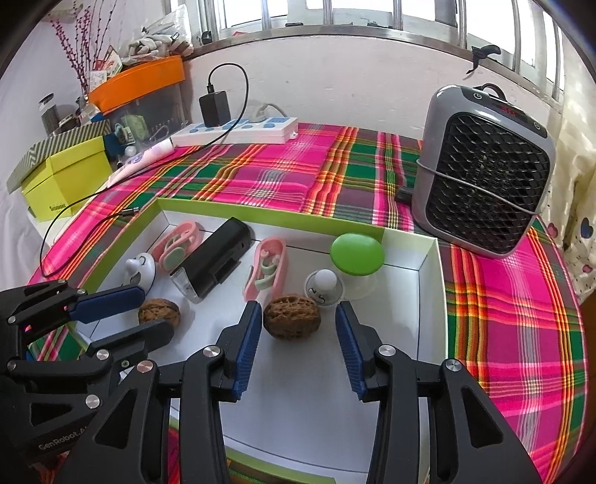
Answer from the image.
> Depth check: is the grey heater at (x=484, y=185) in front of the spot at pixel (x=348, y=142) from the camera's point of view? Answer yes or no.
Yes.
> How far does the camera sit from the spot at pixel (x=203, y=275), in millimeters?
140
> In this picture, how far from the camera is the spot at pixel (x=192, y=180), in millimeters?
272
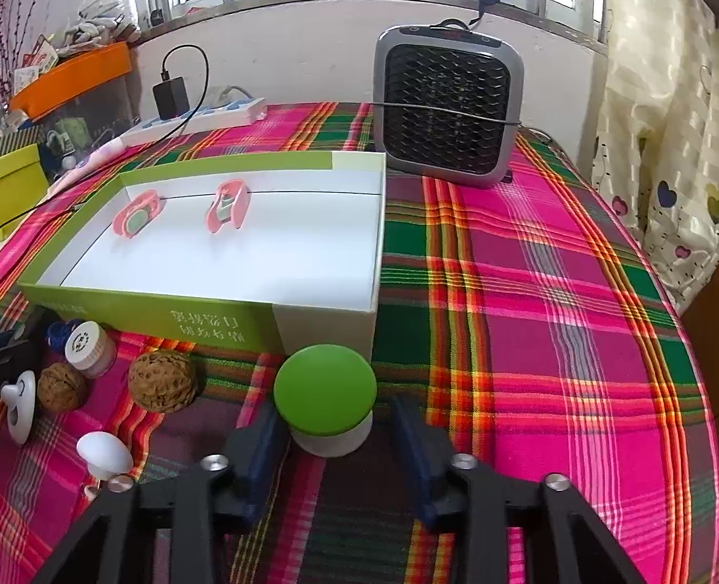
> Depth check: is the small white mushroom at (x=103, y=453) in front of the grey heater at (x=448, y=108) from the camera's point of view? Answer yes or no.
Yes.
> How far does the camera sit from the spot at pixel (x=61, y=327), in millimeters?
127
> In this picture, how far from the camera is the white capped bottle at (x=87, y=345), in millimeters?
119
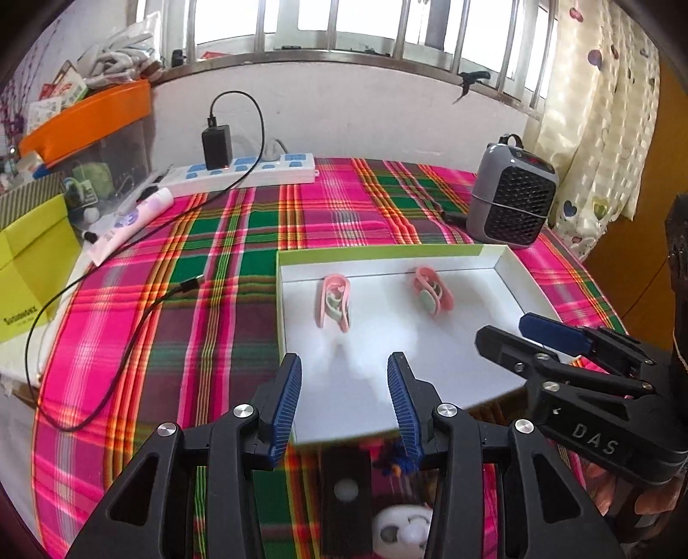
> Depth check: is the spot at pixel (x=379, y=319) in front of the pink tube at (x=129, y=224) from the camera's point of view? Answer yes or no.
Yes.
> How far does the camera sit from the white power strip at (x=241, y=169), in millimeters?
340
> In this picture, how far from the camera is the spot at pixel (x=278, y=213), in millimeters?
303
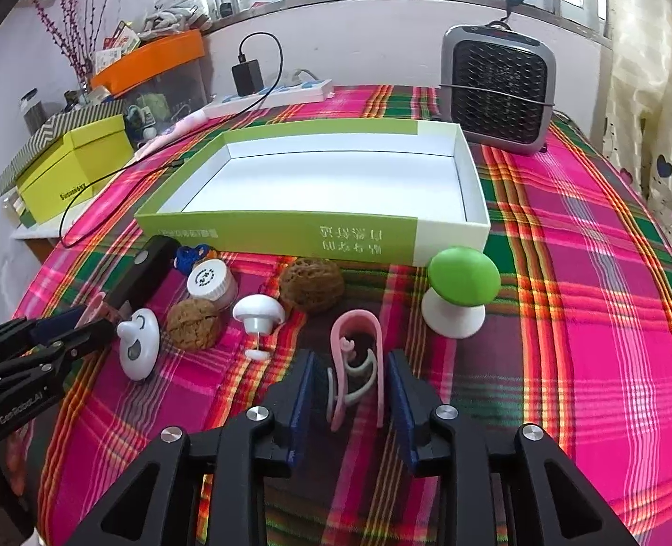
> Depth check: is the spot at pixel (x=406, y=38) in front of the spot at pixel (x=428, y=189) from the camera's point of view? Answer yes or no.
No.
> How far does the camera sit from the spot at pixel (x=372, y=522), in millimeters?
80
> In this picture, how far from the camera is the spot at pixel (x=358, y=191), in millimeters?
216
